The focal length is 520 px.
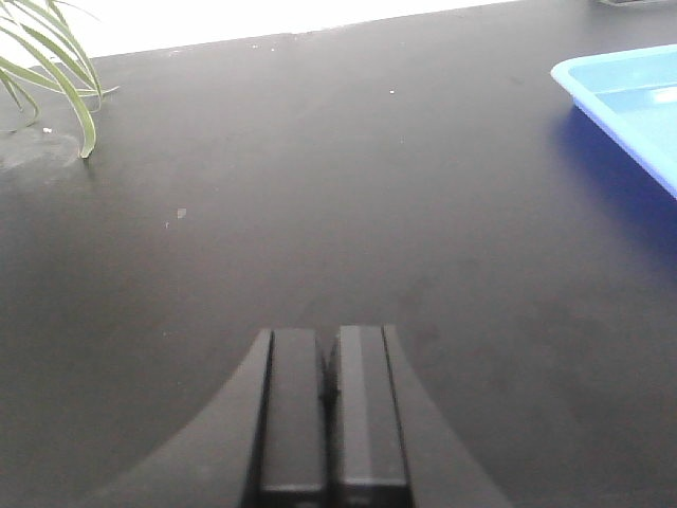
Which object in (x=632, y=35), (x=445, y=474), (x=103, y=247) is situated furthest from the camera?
(x=632, y=35)

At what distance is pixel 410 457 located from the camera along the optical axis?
7.4cm

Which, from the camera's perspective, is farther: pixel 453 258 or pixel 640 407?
pixel 453 258

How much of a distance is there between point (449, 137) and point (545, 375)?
251 millimetres

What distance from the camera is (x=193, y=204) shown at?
417 millimetres

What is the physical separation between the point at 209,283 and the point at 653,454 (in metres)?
0.247

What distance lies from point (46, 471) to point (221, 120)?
38.4cm

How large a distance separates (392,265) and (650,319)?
13.7 cm

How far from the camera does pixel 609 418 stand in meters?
0.224

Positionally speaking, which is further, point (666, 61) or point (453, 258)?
point (666, 61)

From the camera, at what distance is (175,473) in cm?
6.8

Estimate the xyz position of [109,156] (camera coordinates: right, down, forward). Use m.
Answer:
(-0.215, -0.075, 0.513)

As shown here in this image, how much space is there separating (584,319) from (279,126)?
0.340 metres

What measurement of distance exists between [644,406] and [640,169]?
203mm

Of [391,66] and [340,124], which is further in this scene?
[391,66]

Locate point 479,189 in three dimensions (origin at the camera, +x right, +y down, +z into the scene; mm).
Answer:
(109, -30, 377)

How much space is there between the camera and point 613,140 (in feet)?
1.323

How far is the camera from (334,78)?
60.1 centimetres

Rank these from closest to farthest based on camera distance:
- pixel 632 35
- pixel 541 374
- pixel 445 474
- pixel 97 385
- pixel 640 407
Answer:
pixel 445 474
pixel 640 407
pixel 541 374
pixel 97 385
pixel 632 35

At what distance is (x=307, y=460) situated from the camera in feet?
0.257

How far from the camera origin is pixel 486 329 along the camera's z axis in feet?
0.892

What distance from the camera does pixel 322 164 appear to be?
0.440 metres

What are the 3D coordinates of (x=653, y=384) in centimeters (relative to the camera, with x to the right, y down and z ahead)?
(14.5, 6.8, 23.4)
